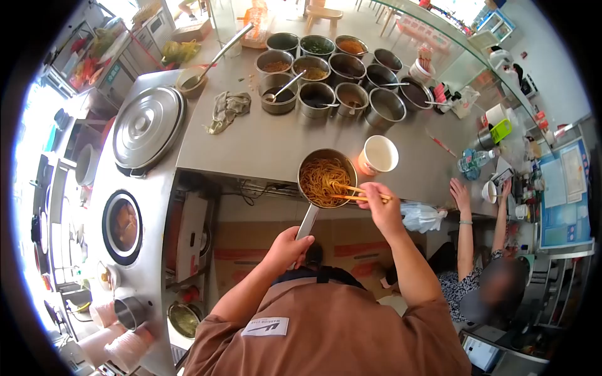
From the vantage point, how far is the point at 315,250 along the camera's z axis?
1.24 m

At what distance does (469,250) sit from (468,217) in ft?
0.48

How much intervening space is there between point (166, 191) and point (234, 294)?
517mm

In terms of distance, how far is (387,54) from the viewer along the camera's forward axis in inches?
26.90

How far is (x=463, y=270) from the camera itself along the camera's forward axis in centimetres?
60.1

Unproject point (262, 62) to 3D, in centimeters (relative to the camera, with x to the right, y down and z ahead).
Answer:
(-18.9, -55.0, 66.7)

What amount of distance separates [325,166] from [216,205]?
1007mm

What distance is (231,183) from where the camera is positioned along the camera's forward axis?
1.13 m

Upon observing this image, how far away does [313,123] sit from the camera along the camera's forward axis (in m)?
0.76

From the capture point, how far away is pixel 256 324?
9.69 inches

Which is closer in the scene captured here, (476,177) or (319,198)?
(319,198)

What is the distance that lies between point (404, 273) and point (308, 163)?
1.276ft

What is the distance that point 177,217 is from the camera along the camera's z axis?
823 millimetres

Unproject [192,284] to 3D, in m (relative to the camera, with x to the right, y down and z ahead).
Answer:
(-0.829, 0.666, 1.112)

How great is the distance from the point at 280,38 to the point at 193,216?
94.5 centimetres

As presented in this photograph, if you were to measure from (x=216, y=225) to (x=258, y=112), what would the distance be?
0.94 metres

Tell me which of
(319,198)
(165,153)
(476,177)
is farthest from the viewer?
(476,177)

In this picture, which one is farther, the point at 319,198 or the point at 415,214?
the point at 415,214

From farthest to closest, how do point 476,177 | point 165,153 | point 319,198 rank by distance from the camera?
point 476,177 → point 165,153 → point 319,198

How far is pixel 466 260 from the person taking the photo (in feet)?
1.97

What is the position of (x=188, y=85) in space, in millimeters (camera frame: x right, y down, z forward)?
(-534, -483, 650)

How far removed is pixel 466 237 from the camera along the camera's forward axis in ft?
2.03
